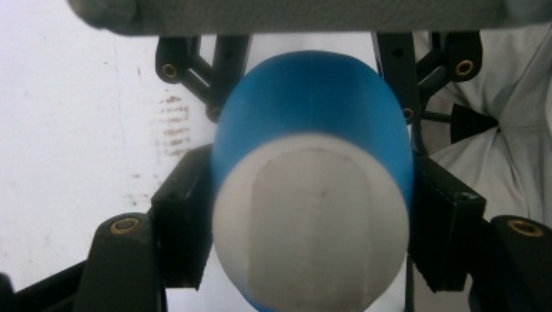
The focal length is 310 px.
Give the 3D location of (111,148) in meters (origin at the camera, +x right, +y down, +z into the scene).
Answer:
(-0.181, -0.008, 0.338)

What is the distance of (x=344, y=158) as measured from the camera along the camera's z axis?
6.3 centimetres

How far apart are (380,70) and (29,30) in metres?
0.395

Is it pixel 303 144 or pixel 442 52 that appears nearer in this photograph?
pixel 303 144

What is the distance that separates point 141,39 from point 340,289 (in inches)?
13.21

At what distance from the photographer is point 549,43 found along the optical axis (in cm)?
36.6

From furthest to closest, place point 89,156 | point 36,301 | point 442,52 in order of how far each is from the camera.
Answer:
point 89,156 → point 442,52 → point 36,301

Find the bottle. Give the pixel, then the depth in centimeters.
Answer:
(311, 163), 6.3 centimeters

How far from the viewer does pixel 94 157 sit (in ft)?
1.120

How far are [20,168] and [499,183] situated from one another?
23.65 inches

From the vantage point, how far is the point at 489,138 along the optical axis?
0.446 m

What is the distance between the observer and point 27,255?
0.369m

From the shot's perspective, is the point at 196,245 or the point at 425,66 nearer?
the point at 196,245

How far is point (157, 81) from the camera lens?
322 millimetres

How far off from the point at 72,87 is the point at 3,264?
0.242m

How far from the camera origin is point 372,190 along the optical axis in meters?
0.064

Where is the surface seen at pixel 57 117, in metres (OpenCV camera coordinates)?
(-0.245, -0.043, 0.341)

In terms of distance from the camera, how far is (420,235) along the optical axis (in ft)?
0.281
